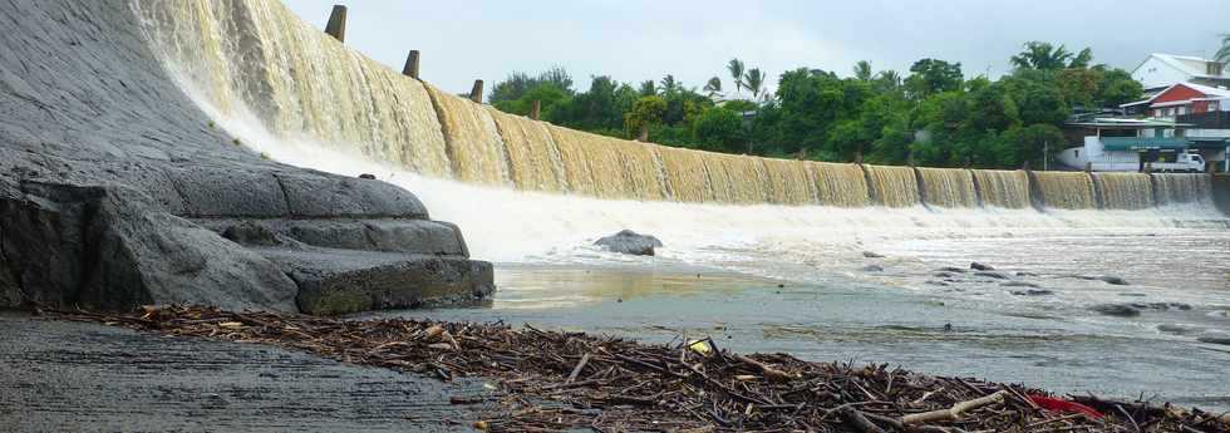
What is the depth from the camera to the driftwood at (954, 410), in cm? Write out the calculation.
Edge pixels: (901, 423), (1004, 396)
Actual span across the view ≈ 31.9 cm
Apparent span = sqrt((1004 - 901)^2 + (423 - 396)^2) = 106 px
Focal length ≈ 1110 px
Distance = focal length * actual span / apparent span = 1110 * 31.9 / 106 = 334.0 cm
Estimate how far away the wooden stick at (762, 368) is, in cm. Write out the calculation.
Edge pixels: (732, 355), (797, 378)
Actual span across the view ≈ 23.9 cm
Apparent span = sqrt((797 - 732)^2 + (378 - 355)^2) = 69 px
Distance = focal length * actual span / apparent span = 1110 * 23.9 / 69 = 384.5 cm
